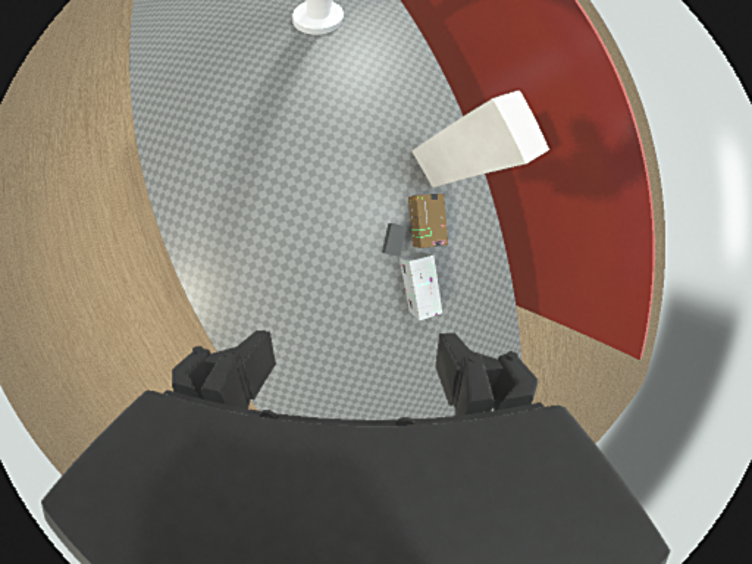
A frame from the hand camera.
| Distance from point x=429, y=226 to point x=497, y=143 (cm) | 17.7 |
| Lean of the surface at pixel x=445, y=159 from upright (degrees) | 0 |
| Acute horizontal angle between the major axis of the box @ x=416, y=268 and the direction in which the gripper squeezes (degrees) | 77 |
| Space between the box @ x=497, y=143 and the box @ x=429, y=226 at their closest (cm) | 1.4 |
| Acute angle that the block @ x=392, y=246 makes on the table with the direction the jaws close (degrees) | 77 |
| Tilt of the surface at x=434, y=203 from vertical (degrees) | 90 |
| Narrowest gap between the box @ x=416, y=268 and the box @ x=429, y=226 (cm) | 1.1 |
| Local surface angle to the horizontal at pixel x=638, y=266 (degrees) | 90 |
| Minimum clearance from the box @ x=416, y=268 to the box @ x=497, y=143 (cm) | 11.1 |
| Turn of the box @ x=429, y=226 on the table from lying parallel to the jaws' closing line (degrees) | 84 |
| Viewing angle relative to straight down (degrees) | 18 |
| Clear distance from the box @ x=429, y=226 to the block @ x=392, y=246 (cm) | 1.4 |
